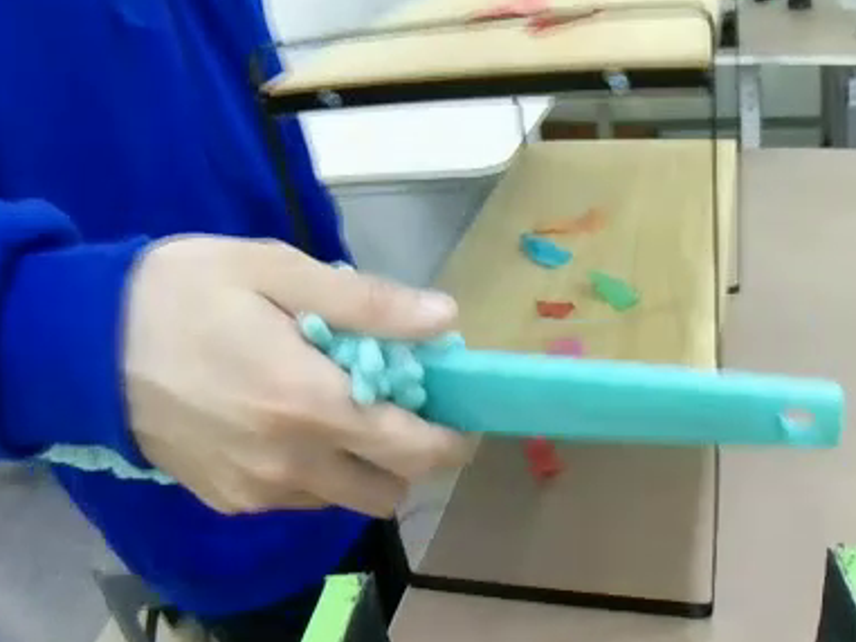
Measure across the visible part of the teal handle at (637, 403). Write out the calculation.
Physical size ≈ 13.9 cm
Opposite edges: (425, 388), (844, 419)
Apparent size = √((844 − 425)² + (419 − 388)²) = 420 px
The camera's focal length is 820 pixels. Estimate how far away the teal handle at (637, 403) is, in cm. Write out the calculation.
Depth = focal length × physical size ÷ apparent size = 820 × 13.9 ÷ 420 = 27.1 cm
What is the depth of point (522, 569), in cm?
54.1
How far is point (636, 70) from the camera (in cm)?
30.9
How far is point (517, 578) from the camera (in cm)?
53.5
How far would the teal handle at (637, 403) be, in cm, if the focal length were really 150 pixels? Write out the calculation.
Depth = focal length × physical size ÷ apparent size = 150 × 13.9 ÷ 420 = 5.0 cm
